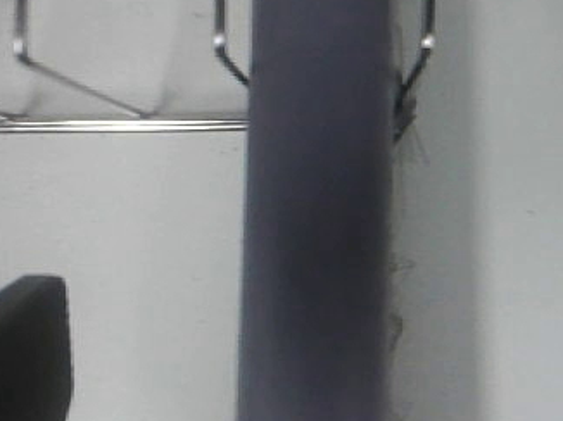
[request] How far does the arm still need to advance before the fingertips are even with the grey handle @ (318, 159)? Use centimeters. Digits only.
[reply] 4.1
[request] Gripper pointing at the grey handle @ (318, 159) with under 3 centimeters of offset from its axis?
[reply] Yes.
